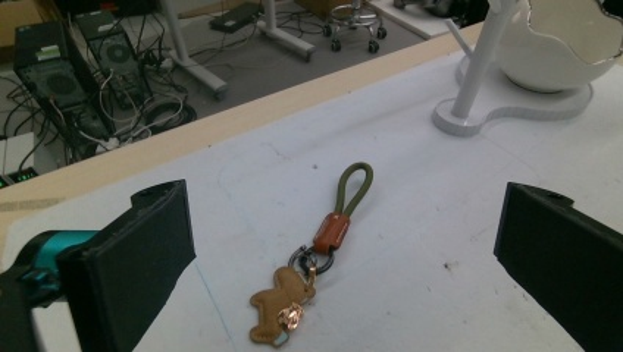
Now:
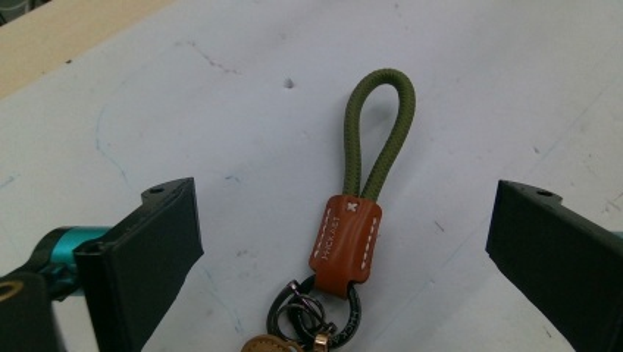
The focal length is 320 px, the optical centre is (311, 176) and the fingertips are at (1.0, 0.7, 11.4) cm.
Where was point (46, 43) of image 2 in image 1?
[198, 136]
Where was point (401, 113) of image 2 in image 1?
[365, 181]
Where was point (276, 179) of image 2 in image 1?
[302, 206]
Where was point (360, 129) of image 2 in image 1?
[346, 188]
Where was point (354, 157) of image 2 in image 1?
[341, 198]
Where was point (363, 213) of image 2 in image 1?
[341, 220]
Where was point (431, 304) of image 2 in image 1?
[371, 268]
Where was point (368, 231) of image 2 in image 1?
[342, 227]
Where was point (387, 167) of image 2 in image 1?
[356, 203]
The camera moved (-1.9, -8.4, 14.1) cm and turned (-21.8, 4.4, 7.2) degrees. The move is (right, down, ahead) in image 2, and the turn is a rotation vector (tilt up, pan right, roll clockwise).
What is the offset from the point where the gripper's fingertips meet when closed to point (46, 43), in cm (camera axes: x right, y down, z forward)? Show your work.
In image 1: (198, 136)
Lens distortion: small
Corrected for the turn = (198, 136) rotated by (21.8, -4.4, -7.2) degrees = (140, 15)
Parallax in x = 140 - 46 = 94 px
Pixels from centre = 140 - 311 = -171 px
Depth = (focal length × move right - pixels from centre × move ahead) / parallax = (320 × (-1.9) - (-171) × 14.1) / 94 = (-608 - (-2411.1)) / 94 = 1803.1 / 94 = 19.2 cm
Right of the camera ≈ -16.1 cm
Down from the camera ≈ -8.0 cm
Offset = (right, down, depth) - fingertips = (-16.1, -8.0, 19.2) - (1.0, 0.7, 11.4) = (-17.1, -8.7, 7.8) cm
Would closing now pinch that exact spot? no
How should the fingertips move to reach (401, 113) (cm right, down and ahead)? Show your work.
In image 1: (365, 181)
Lens distortion: small
Corrected for the turn = (365, 181) rotated by (21.8, -4.4, -7.2) degrees = (335, 49)
Parallax in x = 335 - 401 = -66 px
Pixels from centre = 335 - 311 = 24 px
Depth = (focal length × move right - pixels from centre × move ahead) / parallax = (320 × (-1.9) - 24 × 14.1) / (-66) = (-608 - 338.4) / (-66) = -946.4 / (-66) = 14.3 cm
Right of the camera = (x - centre x) × depth / focal length = (401 - 311) × 14.3 / 320 = 4.0 cm
Down from the camera = (y - centre y) × depth / focal length = (113 - 176) × 14.3 / 320 = -2.8 cm
Offset = (right, down, depth) - fingertips = (4.0, -2.8, 14.3) - (1.0, 0.7, 11.4) = (3.0, -3.5, 2.9) cm
Would closing now pinch that exact spot? no
